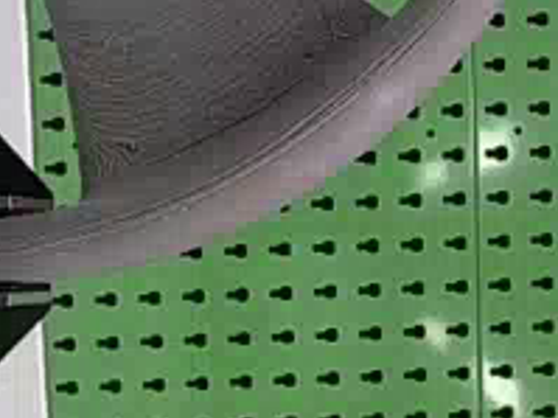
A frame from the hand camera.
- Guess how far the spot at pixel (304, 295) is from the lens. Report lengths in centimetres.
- 68.7 cm.
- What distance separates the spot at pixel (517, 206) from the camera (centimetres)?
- 68.6 cm.
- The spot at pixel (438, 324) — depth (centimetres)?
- 68.3 cm.
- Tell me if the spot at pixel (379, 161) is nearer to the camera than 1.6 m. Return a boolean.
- True
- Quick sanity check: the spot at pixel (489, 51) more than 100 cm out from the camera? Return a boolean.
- False
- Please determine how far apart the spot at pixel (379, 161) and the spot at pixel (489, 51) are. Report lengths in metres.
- 0.174 m.
